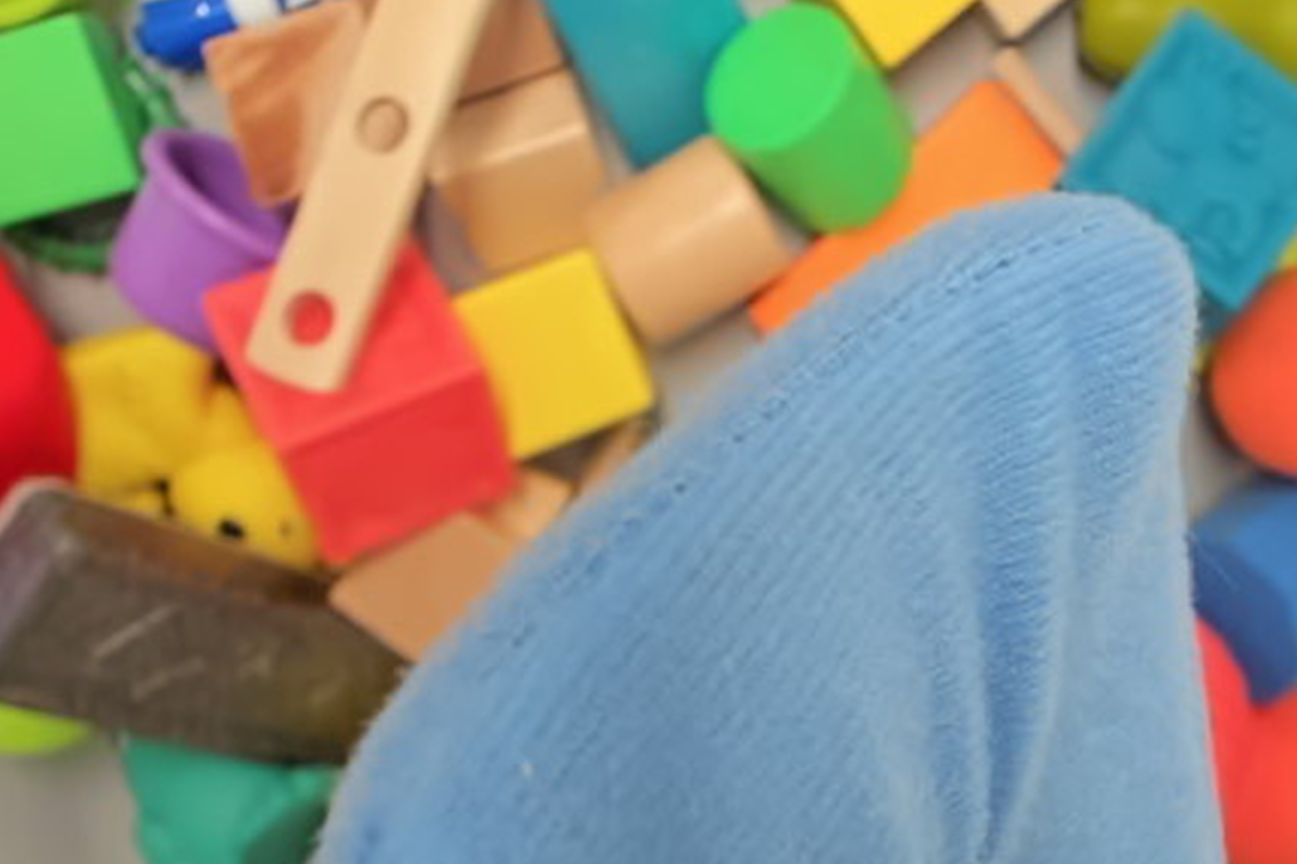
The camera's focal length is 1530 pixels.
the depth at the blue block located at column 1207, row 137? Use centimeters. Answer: 37.2 cm.
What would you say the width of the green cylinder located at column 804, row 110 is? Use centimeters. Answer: 4.1 cm.
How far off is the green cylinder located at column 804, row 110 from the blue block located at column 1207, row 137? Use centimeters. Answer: 9.9 cm.
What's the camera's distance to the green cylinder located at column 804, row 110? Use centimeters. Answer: 38.9 cm.
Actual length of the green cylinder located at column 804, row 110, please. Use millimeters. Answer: 58 mm.
